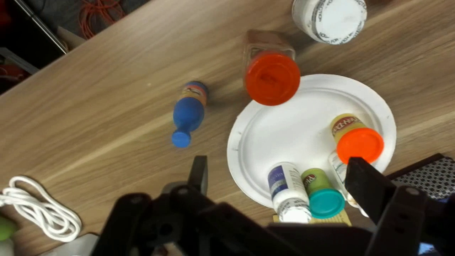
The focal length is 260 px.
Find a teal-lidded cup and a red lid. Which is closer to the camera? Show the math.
Teal-lidded cup: at (326, 196), depth ≈ 33.8 cm
Red lid: at (272, 77), depth ≈ 20.6 cm
Comparison: 20.6 < 33.8
Closer to the camera: red lid
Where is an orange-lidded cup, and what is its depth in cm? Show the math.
Location: (359, 141)
Edge pixels: (330, 125), (376, 159)
Apparent size = √((376 − 330)² + (159 − 125)²) = 57 px
True size ≈ 6.7 cm
Distance from the camera = focal length × true size ÷ apparent size = 260 × 6.7 ÷ 57 = 30.6 cm
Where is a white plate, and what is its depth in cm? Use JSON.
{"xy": [280, 133], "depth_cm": 35.4}
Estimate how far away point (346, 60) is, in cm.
30.4
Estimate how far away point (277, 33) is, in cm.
29.0
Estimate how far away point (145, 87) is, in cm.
32.6
